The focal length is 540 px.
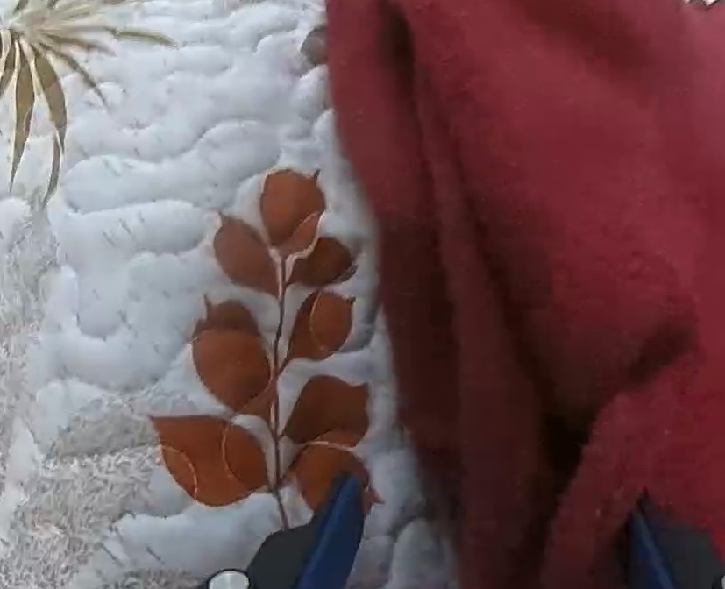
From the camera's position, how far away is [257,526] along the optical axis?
12.1 centimetres

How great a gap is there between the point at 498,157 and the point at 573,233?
0.92 inches

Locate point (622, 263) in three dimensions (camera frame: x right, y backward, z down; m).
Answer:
(0.052, -0.100, -0.007)

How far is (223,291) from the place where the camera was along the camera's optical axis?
140mm

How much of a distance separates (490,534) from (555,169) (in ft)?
0.265

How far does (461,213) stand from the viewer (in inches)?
4.70

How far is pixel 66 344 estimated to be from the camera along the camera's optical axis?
12.4 cm

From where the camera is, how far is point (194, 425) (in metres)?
0.126

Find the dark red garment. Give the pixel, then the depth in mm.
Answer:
(597, 198), 108 mm

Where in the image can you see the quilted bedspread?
(45, 216)

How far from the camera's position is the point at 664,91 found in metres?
0.143

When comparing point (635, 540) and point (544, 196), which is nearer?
point (635, 540)

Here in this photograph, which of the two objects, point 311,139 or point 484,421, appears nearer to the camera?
point 484,421

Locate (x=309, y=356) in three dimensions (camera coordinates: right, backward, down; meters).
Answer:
(-0.014, -0.142, 0.016)

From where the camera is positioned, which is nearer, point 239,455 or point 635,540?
point 635,540

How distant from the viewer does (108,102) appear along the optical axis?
15.3cm

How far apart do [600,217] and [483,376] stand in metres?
0.042

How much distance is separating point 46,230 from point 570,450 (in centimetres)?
14.8

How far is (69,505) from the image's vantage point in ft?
0.363
